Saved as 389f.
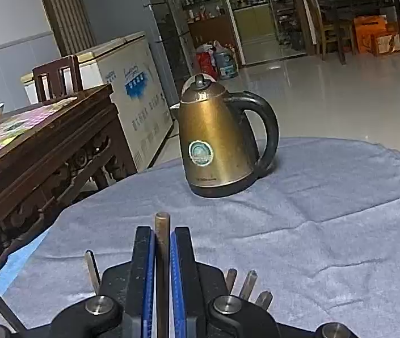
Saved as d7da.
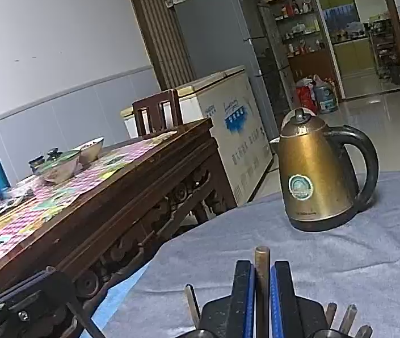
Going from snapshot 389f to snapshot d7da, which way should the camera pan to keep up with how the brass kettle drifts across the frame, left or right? right
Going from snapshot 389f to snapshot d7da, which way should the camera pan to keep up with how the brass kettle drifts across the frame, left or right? right
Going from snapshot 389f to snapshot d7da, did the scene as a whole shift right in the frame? yes
